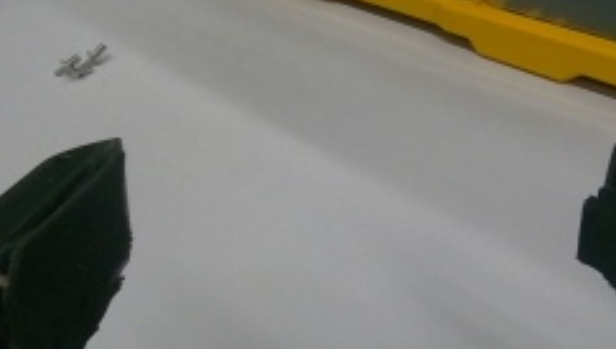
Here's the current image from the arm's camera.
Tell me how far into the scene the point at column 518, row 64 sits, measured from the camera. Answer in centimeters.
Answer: The camera sees the point at column 518, row 64 at a depth of 30.9 cm.
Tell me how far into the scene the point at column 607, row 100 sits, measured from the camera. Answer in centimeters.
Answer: The camera sees the point at column 607, row 100 at a depth of 28.7 cm.
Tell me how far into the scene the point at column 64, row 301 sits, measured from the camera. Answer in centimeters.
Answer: The camera sees the point at column 64, row 301 at a depth of 7.4 cm.
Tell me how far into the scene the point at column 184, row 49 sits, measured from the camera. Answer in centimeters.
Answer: The camera sees the point at column 184, row 49 at a depth of 34.0 cm.
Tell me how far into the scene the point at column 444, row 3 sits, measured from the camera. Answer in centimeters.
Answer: The camera sees the point at column 444, row 3 at a depth of 32.4 cm.
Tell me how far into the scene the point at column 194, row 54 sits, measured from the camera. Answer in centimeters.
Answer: The camera sees the point at column 194, row 54 at a depth of 33.4 cm.
